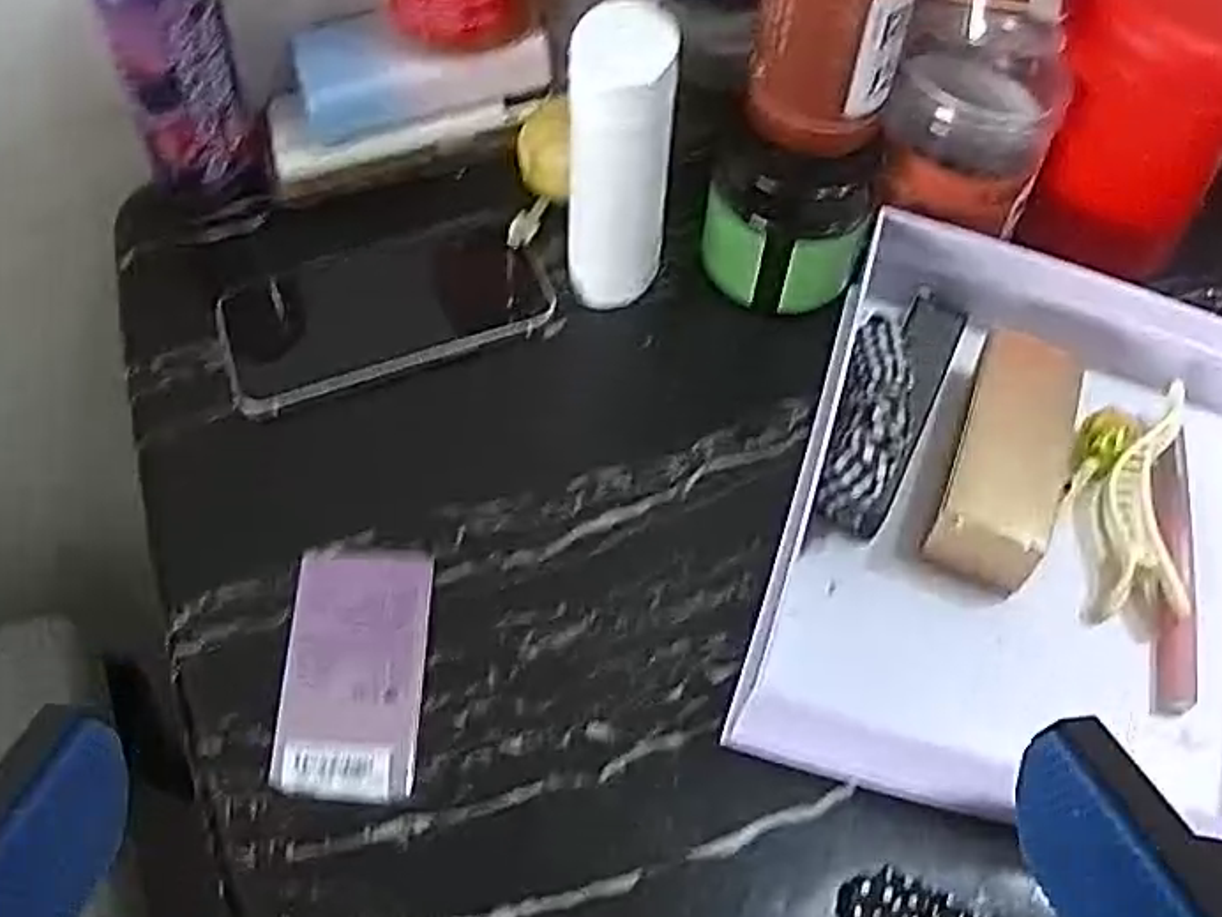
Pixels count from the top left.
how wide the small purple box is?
0.050 meters
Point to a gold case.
(996,488)
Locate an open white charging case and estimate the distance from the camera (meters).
I can't find the open white charging case in this picture.
